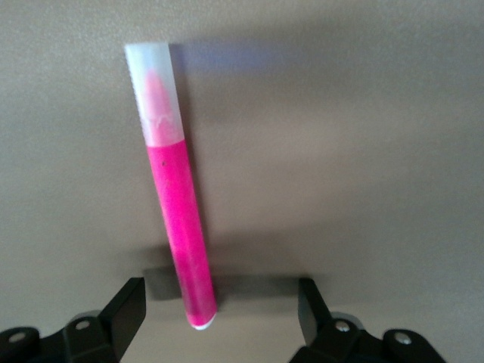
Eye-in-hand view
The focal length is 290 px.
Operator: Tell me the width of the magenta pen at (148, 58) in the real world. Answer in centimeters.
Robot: 1.5 cm
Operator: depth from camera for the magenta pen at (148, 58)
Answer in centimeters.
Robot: 10.5 cm
